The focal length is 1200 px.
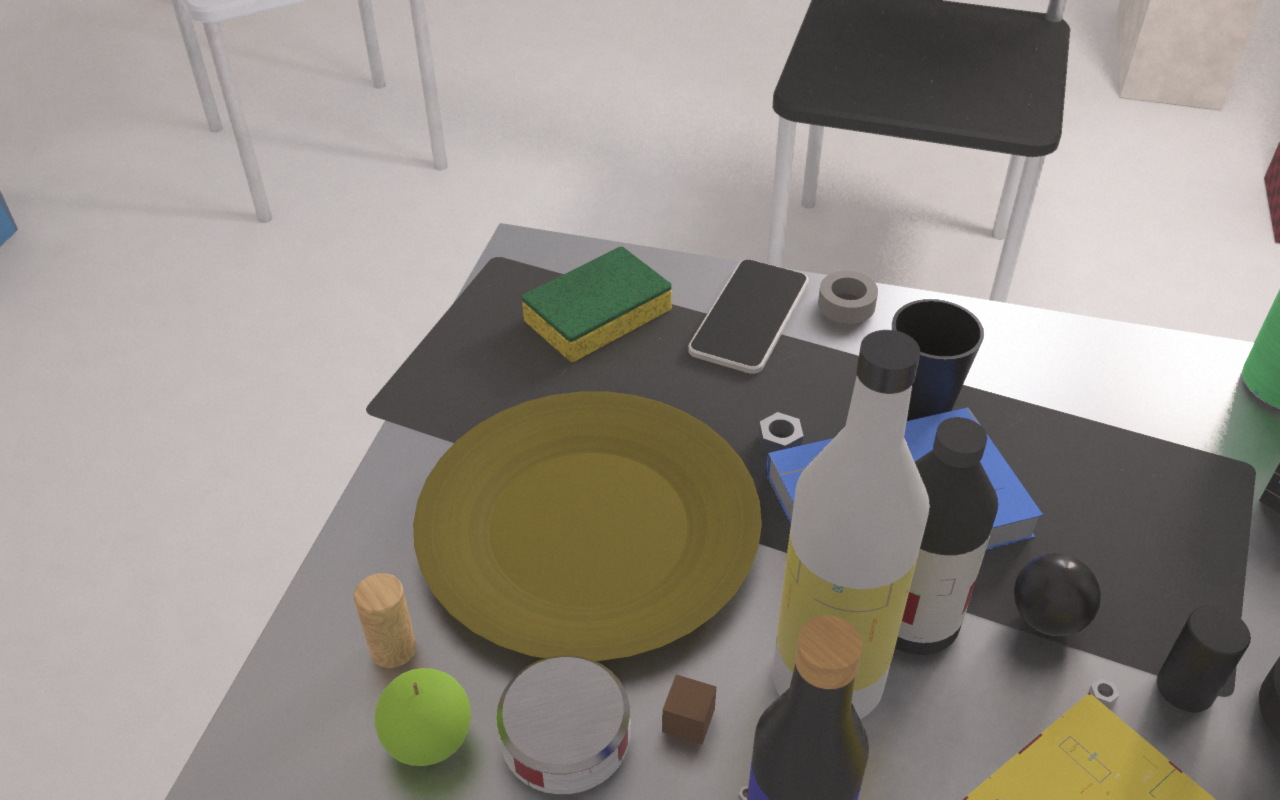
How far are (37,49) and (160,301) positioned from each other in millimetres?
1107

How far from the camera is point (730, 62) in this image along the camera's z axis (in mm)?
2857

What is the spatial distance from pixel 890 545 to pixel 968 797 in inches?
7.65

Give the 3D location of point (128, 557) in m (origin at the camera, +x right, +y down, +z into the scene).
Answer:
(-0.774, 0.238, 1.821)

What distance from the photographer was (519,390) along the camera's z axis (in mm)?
1019

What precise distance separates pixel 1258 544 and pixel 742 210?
1.64 m

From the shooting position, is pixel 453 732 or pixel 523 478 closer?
pixel 453 732

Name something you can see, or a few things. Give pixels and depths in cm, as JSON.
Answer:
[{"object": "bottle", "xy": [858, 522], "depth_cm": 65.8}]

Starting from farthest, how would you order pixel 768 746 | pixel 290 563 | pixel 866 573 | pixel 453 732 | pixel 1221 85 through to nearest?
pixel 1221 85 > pixel 290 563 > pixel 453 732 > pixel 866 573 > pixel 768 746

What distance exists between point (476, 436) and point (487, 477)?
0.04 m

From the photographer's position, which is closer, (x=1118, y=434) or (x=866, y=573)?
(x=866, y=573)

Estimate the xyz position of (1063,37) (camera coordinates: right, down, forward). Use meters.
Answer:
(0.704, -0.603, 2.001)

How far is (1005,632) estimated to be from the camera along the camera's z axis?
0.84 meters

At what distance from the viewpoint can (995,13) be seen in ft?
6.76

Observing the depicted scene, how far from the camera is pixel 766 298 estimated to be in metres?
1.09

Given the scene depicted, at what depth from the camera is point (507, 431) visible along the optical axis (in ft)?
3.17

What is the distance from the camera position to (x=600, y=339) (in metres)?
1.05

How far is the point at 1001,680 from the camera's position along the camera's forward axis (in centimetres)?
81.7
